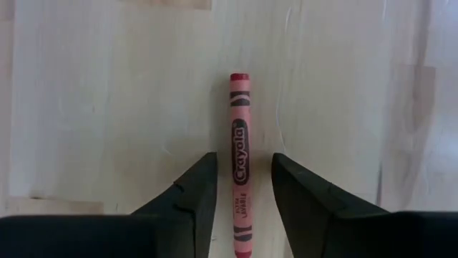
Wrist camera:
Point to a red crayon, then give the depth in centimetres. (x=238, y=143), 10.0 cm
